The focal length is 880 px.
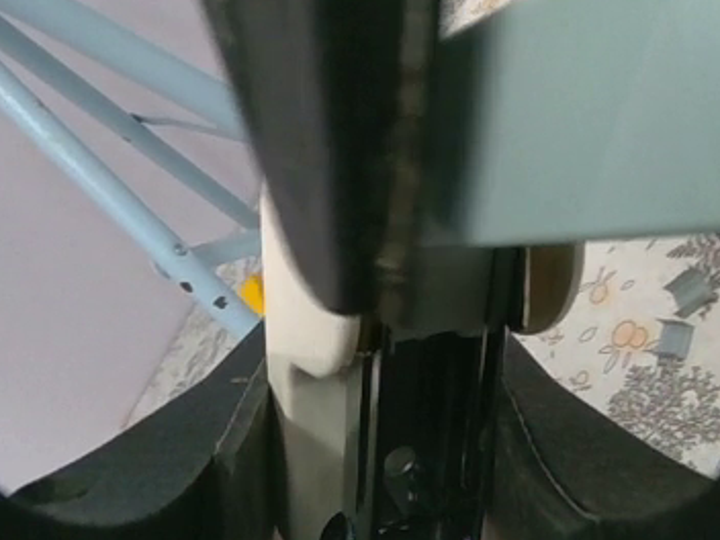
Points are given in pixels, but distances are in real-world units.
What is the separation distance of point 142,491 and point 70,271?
1.977 ft

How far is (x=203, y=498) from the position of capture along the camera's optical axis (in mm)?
72

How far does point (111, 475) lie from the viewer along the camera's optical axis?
0.258 feet

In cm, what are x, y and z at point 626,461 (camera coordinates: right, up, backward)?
(2.5, -1.8, -8.2)

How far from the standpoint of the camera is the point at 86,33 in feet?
1.20

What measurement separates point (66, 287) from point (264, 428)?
0.58 meters

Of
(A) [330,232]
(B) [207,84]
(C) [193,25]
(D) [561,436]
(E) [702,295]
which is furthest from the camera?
(C) [193,25]

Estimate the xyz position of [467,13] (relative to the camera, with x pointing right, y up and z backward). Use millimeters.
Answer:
(66, 158, -529)

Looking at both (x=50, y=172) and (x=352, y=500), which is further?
(x=50, y=172)

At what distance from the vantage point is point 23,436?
2.236 ft

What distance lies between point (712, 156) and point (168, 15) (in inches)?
23.31

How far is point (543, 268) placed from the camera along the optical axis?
0.10 meters

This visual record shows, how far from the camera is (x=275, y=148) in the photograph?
0.209ft

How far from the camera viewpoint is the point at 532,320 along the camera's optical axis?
0.343 feet

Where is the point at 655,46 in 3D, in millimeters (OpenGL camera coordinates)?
(18, 14, -53)

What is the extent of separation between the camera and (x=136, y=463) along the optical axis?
0.08 meters

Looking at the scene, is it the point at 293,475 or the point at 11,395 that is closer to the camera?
the point at 293,475

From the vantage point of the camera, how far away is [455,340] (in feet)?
0.34

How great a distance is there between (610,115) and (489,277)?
4.2cm

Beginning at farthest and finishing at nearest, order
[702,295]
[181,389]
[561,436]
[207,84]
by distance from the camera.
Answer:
1. [181,389]
2. [207,84]
3. [702,295]
4. [561,436]

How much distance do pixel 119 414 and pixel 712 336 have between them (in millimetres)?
515

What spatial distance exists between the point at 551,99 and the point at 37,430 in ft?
2.26

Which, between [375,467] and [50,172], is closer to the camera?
[375,467]
